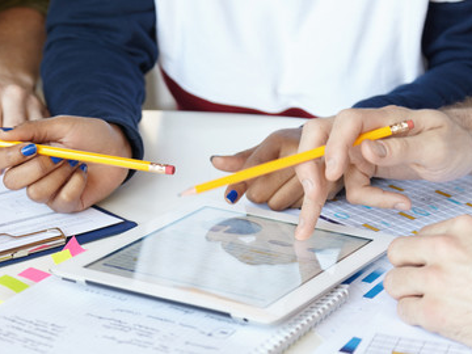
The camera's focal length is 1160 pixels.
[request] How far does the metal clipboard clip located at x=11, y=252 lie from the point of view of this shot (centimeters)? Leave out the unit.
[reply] 93.2
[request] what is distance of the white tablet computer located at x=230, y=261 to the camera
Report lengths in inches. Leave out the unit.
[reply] 34.8
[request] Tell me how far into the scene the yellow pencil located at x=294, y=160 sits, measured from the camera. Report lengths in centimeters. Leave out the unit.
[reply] 93.1
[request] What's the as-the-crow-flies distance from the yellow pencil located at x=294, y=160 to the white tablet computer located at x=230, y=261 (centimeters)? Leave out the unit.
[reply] 10.7
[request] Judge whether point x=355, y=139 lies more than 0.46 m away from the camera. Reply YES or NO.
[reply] YES
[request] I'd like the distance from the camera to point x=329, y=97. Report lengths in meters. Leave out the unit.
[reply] 1.332
